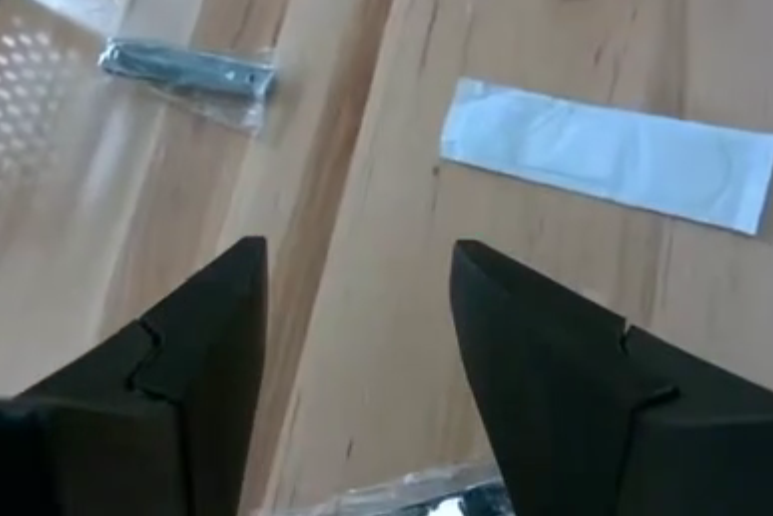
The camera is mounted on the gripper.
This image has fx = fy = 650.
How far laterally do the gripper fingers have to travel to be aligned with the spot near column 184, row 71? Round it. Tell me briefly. About 6 cm to the left.
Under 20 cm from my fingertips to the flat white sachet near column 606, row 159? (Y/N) Y
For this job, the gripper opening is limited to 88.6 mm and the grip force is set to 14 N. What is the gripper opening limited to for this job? The gripper opening is limited to 88.6 mm.
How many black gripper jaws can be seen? Two black gripper jaws can be seen.
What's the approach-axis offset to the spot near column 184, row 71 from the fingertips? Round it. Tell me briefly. Close to 16 cm.
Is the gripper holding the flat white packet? No, it isn't.
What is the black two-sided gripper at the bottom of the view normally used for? It is used for grasping and holding objects.
